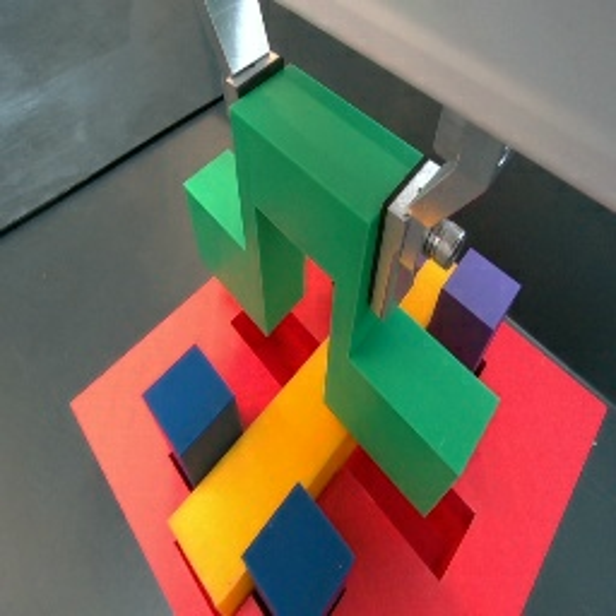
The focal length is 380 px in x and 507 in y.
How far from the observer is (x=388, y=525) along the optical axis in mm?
192

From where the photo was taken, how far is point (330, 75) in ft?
1.174

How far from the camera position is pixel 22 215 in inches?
14.55

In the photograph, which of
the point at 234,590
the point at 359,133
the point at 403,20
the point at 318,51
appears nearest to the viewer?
the point at 403,20

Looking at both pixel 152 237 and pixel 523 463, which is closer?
pixel 523 463

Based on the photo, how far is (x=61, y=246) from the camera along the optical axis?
35.8cm

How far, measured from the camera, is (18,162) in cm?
36.9

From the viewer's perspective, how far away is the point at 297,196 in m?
0.125

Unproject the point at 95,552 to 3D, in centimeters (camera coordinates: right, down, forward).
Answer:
(-13.1, 11.7, 23.7)

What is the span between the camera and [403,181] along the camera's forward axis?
0.372ft

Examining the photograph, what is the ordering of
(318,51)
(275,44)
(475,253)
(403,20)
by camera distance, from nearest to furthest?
(403,20) < (475,253) < (318,51) < (275,44)

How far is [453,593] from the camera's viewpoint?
0.178 metres

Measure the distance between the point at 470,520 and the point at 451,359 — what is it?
0.093 m

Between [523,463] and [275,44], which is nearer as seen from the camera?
[523,463]

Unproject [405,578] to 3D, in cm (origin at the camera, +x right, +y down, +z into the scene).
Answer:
(5.1, 9.9, 18.1)

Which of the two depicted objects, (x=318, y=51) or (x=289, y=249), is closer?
(x=289, y=249)

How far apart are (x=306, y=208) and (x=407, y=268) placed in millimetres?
36

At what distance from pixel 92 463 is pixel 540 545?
10.94 inches

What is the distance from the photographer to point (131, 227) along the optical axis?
370mm

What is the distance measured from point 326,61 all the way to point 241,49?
0.812ft

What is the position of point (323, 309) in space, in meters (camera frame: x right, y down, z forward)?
(0.015, 0.001, 0.258)

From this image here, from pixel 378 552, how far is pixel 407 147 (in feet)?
0.480

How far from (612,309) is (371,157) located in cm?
24.3
